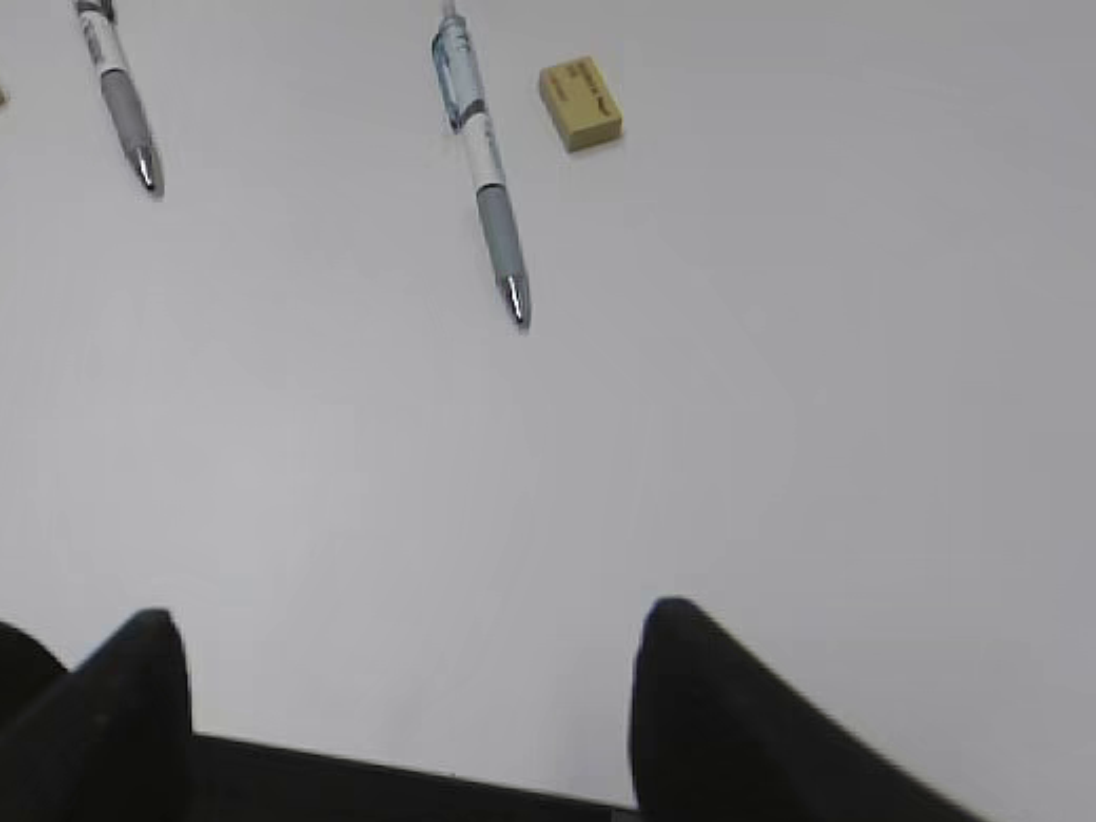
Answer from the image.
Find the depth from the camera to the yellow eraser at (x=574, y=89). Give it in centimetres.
It's 38.5 centimetres away.

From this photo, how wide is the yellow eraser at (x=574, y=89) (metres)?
Around 0.023 metres, I'd say.

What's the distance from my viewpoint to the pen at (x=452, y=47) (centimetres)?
Roughly 39.8 centimetres.

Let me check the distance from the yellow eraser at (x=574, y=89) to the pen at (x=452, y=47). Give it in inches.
About 2.0 inches, straight-line.

